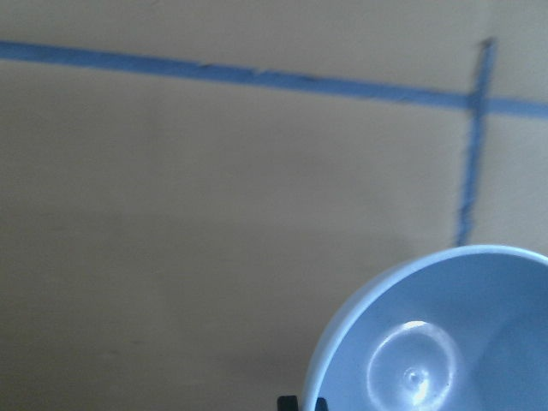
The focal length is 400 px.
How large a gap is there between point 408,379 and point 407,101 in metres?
0.150

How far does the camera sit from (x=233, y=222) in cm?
21.5

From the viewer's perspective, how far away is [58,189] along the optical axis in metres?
0.208

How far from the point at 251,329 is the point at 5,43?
20.1cm

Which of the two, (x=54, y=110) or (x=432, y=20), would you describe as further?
(x=432, y=20)

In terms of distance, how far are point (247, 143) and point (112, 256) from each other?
0.093m

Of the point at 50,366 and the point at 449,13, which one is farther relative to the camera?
the point at 449,13

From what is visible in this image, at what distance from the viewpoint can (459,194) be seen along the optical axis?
23.3 cm

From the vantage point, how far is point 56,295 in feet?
0.678

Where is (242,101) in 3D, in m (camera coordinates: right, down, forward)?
(-0.017, -0.057, 0.215)

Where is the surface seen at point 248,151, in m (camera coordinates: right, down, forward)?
(-0.014, -0.031, 0.215)

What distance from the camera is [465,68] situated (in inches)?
9.20

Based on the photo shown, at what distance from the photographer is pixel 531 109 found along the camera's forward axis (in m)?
0.238

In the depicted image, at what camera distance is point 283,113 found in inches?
8.59

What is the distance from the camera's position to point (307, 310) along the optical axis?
22.2 centimetres

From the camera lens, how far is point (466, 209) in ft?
0.767

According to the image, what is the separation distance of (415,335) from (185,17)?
205 mm

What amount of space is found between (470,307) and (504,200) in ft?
0.269

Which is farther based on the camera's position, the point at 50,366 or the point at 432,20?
the point at 432,20

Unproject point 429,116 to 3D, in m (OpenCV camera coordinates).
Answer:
(0.090, -0.053, 0.230)

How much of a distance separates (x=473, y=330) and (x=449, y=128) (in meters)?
0.113
